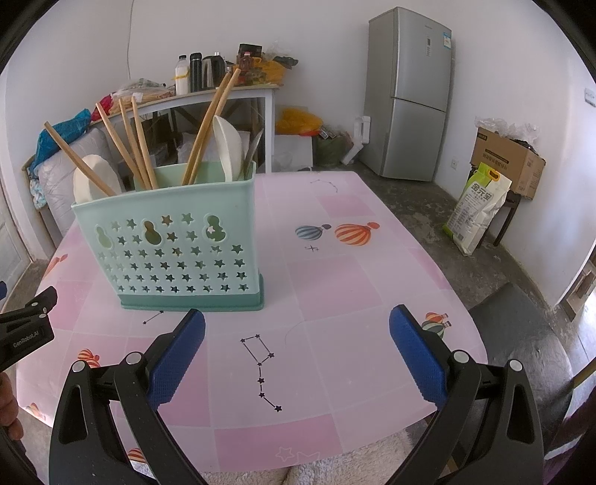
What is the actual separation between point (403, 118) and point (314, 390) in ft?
6.45

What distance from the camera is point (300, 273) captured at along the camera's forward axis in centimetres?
28.2

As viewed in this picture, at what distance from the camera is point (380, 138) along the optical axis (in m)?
1.74

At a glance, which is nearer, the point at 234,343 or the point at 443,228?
the point at 234,343

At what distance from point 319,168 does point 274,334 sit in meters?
1.87

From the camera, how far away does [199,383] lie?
164 millimetres

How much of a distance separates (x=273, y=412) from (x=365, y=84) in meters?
2.48

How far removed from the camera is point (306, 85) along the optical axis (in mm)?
1777

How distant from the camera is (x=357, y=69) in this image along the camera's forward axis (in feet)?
5.51

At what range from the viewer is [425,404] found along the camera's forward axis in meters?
0.15

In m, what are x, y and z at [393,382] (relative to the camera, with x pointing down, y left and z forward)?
(0.125, -0.090, 0.170)

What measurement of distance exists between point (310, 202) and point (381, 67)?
190.2 cm

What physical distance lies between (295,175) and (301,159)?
1333 mm

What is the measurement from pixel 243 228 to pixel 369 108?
2.22m

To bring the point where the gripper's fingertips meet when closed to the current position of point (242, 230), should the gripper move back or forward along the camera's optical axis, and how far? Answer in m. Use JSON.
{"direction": "forward", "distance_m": 0.049}

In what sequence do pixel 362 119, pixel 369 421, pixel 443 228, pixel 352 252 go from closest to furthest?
pixel 369 421 < pixel 352 252 < pixel 443 228 < pixel 362 119

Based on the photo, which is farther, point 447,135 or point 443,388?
point 447,135

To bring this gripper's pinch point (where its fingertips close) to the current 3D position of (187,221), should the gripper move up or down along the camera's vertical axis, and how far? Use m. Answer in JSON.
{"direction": "up", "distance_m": 0.057}

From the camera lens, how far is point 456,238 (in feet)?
3.67

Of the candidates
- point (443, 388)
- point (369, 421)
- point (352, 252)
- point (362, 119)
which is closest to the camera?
point (443, 388)

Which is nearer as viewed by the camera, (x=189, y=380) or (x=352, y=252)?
(x=189, y=380)

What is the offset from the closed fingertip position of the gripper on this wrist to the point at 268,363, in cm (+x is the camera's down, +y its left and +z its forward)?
(6.9, 2.5, 5.9)

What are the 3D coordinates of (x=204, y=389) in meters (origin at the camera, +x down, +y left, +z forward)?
(0.124, 0.079, 0.161)

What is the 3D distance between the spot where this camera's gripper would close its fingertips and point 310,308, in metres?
0.12

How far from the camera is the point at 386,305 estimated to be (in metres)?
0.24

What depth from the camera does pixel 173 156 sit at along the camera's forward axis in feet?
4.29

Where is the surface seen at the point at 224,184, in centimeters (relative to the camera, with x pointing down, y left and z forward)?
(-4.3, 4.9, 15.0)
